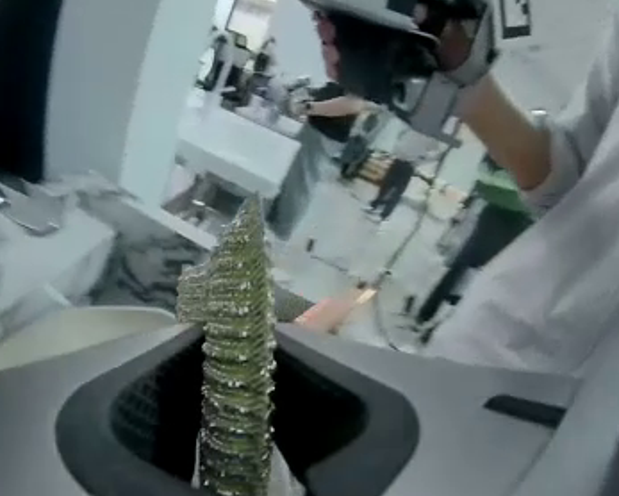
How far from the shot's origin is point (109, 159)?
39.8cm

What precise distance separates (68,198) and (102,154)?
0.177 meters

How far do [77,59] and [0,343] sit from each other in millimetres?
503

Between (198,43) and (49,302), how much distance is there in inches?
22.21

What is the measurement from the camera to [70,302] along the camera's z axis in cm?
26.9

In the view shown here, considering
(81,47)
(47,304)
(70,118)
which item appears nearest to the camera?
(47,304)

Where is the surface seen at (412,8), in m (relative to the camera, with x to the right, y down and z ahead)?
(0.077, -0.145, 0.134)

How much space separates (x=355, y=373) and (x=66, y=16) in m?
0.674

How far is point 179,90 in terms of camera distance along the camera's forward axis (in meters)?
0.462

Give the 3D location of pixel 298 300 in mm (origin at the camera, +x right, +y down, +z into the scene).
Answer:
(-12, 67, 354)

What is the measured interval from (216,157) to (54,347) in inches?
22.17

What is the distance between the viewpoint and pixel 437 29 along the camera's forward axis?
152 millimetres

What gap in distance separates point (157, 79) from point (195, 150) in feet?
0.889

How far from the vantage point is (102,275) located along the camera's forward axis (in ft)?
1.071

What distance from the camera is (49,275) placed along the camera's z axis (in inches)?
8.28

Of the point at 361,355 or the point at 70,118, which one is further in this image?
the point at 70,118

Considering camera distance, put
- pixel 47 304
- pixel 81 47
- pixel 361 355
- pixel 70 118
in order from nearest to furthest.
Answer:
pixel 361 355 → pixel 47 304 → pixel 81 47 → pixel 70 118

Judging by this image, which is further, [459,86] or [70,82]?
[70,82]

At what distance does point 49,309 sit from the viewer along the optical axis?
0.226m

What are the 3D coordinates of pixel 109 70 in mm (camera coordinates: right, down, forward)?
(-333, -304, 313)

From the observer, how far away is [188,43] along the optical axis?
1.308 ft

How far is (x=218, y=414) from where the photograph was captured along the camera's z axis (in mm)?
89
